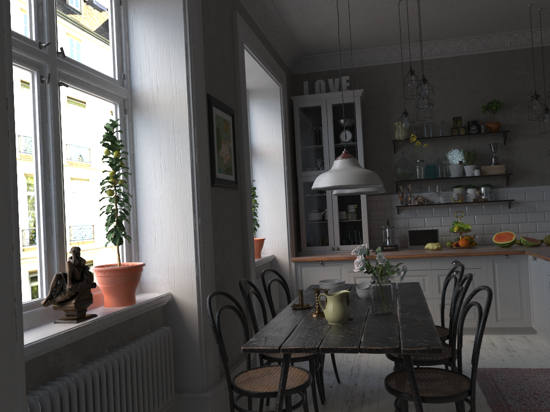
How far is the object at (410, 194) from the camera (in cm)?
572.4
